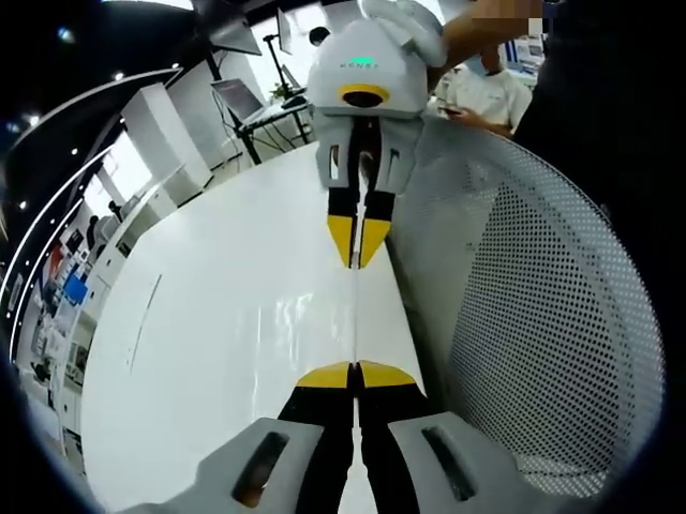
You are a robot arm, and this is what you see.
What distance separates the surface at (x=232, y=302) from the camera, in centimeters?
Its depth is about 32.0 cm.
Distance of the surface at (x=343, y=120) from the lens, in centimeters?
About 14.6 cm.
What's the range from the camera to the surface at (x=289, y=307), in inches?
It's roughly 11.2 in from the lens.
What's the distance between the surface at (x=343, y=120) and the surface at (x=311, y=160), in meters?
Close to 0.494 m.
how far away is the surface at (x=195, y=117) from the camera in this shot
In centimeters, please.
323.6 cm, roughly.
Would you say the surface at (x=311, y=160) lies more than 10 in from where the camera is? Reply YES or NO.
YES
